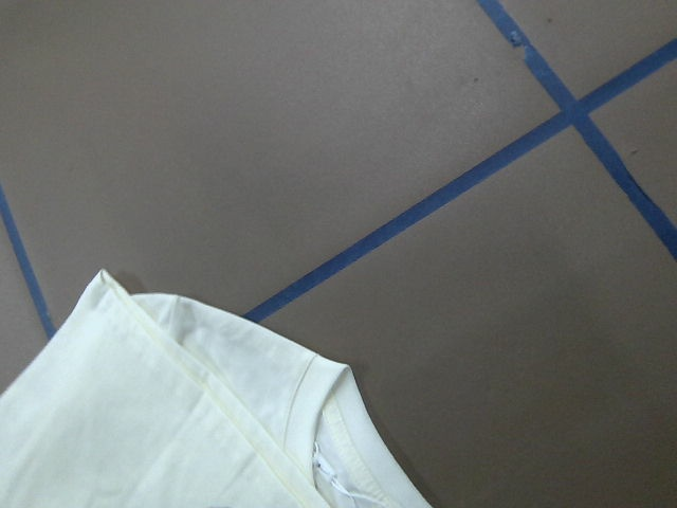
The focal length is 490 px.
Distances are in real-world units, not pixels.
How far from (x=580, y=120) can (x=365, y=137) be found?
128 mm

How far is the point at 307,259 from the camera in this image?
32.3 cm

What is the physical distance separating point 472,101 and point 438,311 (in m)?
0.132

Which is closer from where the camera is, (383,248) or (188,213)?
(383,248)

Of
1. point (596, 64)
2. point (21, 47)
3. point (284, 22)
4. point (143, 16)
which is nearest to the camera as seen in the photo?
point (596, 64)

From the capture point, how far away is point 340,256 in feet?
1.040

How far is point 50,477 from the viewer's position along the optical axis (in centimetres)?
35.9

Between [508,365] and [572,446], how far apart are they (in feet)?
0.172

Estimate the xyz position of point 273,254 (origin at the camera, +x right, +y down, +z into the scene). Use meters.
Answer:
(-0.045, 0.001, 0.332)

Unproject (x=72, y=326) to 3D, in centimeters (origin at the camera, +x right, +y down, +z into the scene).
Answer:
(-20.4, 5.6, 37.2)

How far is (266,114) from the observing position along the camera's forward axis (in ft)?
1.140

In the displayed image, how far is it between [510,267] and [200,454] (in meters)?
0.233

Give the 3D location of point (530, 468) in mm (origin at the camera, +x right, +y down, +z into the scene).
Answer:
(105, 119, 269)

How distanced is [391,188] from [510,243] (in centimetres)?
8.0

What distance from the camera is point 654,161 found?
269mm

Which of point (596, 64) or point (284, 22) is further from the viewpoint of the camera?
point (284, 22)

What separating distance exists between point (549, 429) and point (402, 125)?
0.655ft

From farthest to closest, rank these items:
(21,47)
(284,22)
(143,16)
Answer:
(21,47)
(143,16)
(284,22)

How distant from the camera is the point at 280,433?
31.1 centimetres

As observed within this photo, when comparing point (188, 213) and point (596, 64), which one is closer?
point (596, 64)

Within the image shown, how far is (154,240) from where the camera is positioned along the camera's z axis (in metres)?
0.362

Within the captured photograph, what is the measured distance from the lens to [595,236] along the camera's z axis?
27.4cm

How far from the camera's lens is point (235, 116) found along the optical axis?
35.5cm
